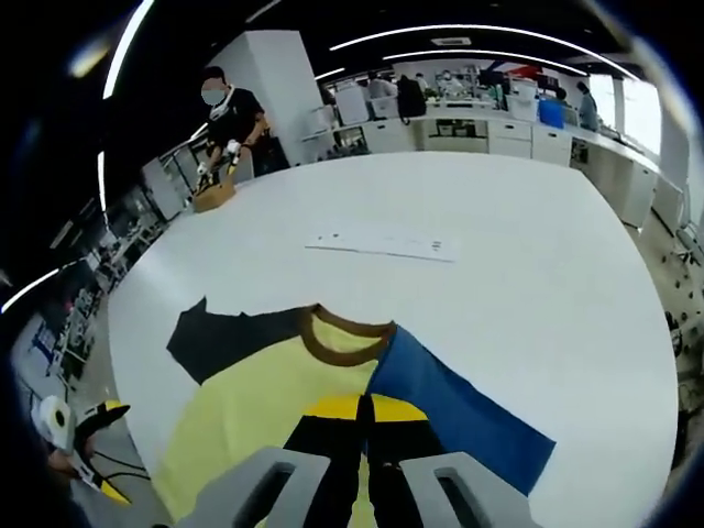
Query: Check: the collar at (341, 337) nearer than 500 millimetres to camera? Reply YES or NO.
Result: YES.
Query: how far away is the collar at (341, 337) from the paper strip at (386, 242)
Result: 19.4 centimetres.
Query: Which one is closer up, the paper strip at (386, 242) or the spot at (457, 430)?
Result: The spot at (457, 430).
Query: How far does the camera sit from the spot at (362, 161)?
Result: 79.8 centimetres.
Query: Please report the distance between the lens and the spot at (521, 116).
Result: 116.7 centimetres.
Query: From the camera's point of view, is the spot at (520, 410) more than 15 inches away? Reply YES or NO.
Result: NO.
